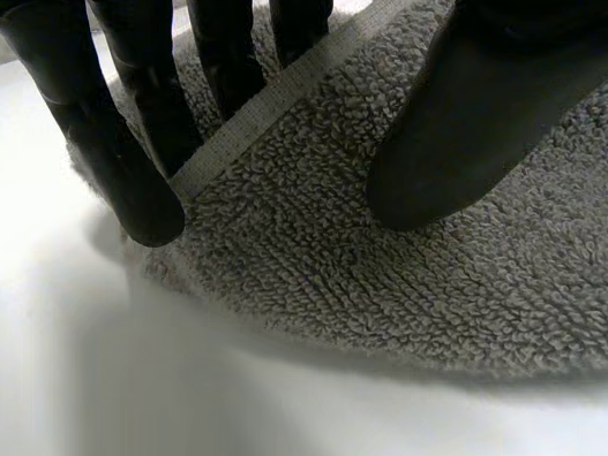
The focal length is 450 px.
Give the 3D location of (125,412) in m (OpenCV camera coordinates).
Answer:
(-0.091, 0.095, 0.224)

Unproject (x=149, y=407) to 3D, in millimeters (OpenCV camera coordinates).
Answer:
(-79, 92, 225)

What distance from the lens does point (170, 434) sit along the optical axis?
0.215 meters

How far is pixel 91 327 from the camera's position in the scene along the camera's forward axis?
0.859 ft

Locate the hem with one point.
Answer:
(260, 114)

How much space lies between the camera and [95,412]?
22.4 cm

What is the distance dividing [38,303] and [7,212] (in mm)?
109

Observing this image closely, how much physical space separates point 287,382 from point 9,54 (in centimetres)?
60.8

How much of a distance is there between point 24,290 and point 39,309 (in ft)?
0.073

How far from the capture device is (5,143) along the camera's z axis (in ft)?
1.361

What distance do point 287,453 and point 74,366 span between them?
128 millimetres

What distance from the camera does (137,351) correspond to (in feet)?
0.818

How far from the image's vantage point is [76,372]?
9.47 inches

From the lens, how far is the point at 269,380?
23.5cm

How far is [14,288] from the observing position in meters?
0.285
